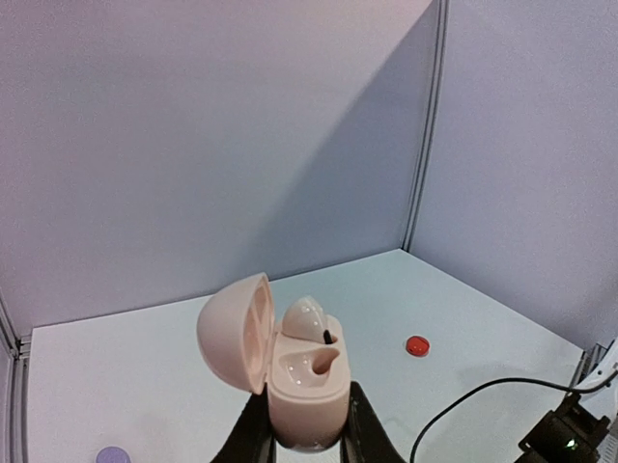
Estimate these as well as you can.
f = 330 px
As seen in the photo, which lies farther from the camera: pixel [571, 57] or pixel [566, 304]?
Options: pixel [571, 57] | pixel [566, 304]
pixel [566, 304]
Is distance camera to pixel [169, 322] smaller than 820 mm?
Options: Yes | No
Yes
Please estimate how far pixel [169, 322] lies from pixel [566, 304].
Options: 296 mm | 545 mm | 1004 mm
1004 mm
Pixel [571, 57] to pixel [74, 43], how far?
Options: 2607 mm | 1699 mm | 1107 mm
1107 mm
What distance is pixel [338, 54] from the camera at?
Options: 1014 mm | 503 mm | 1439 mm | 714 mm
714 mm
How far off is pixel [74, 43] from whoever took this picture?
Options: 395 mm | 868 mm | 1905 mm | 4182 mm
395 mm
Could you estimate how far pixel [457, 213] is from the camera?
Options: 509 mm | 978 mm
978 mm
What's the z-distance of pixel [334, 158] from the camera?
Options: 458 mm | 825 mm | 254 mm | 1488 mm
825 mm
